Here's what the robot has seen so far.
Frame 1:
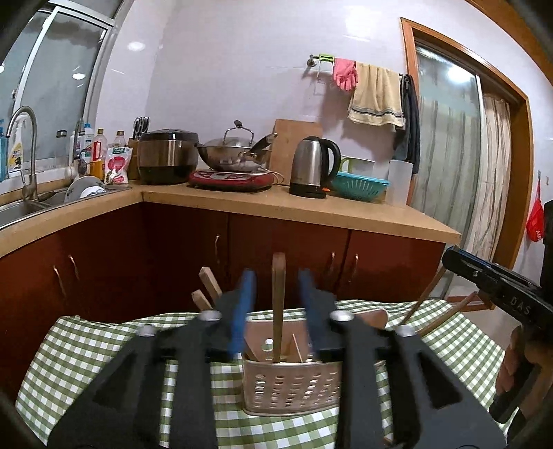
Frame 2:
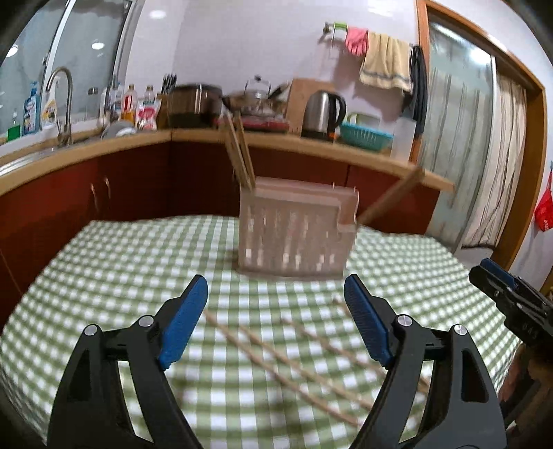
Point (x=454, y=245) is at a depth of 132.6 cm.
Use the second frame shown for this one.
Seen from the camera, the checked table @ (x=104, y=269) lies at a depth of 27.8 cm.
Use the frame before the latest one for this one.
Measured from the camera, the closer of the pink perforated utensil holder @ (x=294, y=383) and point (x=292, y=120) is the pink perforated utensil holder @ (x=294, y=383).
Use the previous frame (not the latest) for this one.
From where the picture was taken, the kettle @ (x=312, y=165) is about 76.0 cm away.
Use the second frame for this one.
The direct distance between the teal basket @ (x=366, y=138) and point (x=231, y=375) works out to 98.4 cm.
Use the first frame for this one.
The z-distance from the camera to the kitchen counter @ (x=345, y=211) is 62.2 cm.
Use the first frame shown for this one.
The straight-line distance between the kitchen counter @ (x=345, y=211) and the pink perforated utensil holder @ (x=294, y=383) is 52.5 cm.
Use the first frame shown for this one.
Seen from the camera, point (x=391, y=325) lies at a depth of 39.4 cm.
